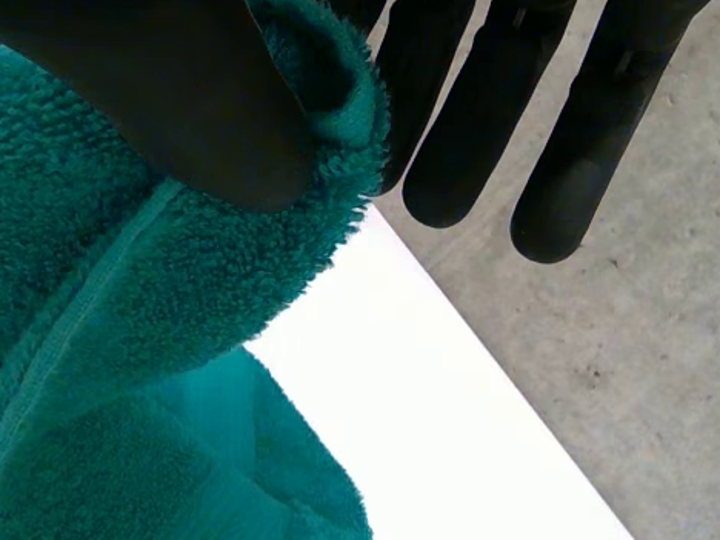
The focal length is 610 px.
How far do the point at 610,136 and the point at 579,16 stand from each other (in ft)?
2.00

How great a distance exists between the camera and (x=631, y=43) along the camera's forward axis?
0.378 ft

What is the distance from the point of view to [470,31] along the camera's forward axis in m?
0.71

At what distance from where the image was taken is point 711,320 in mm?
579

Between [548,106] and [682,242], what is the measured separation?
0.20 metres

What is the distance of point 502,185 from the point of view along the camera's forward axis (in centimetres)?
69.1

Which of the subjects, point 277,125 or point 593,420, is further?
point 593,420

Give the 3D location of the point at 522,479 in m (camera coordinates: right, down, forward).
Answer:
(0.137, 0.177, 0.519)

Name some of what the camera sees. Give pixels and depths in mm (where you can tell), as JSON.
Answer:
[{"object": "grey floor", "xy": [705, 370], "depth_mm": 582}, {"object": "towel", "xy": [30, 265]}]

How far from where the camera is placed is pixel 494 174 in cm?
69.5

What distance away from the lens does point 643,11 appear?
10.9 cm

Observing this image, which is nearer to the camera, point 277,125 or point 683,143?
point 277,125

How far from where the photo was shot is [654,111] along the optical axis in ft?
2.00

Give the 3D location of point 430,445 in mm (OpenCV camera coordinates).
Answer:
(51, 127, 446)

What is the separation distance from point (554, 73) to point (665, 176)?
165 mm

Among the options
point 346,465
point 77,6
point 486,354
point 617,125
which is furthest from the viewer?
point 486,354

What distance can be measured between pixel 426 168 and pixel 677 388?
564 mm

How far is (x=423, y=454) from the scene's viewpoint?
432 mm
